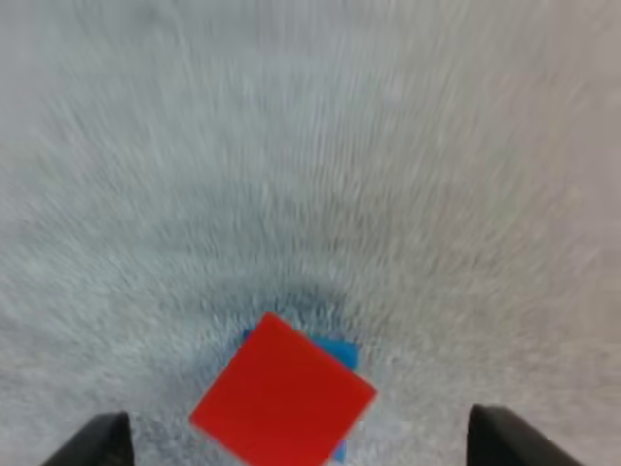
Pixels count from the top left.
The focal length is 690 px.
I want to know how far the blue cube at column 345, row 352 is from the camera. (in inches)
9.4
